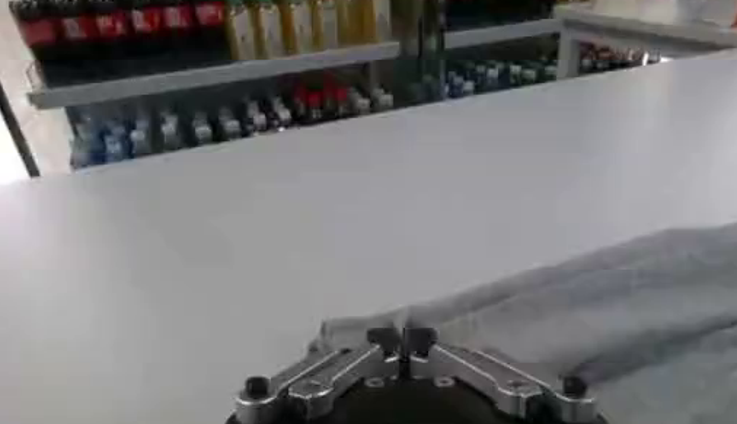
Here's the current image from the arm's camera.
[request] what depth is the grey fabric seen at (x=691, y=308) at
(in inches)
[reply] Approx. 9.5 in
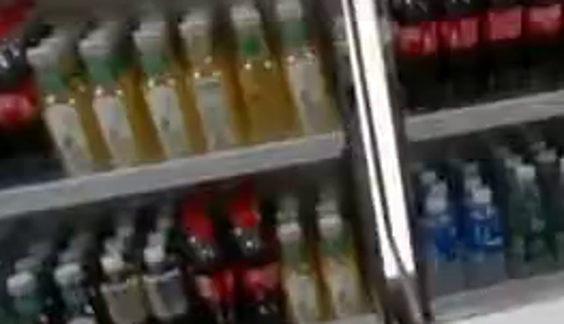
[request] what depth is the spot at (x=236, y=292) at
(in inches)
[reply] Approx. 48.8 in
